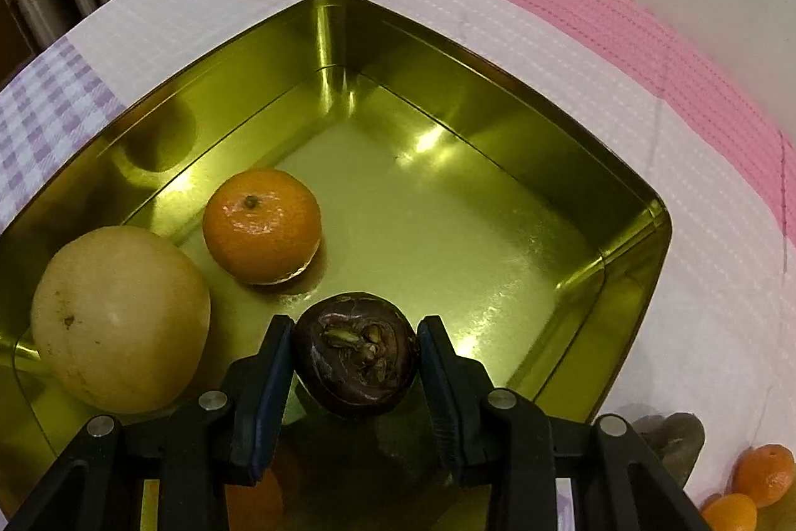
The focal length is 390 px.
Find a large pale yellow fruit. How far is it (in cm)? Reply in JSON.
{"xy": [121, 317], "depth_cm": 9.4}
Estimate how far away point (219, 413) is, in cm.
7.1
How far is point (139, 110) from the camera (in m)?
0.123
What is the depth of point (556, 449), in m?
0.062
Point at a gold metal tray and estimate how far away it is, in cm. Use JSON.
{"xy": [633, 204], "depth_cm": 11.3}
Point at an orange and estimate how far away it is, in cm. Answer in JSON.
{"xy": [262, 226], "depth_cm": 12.0}
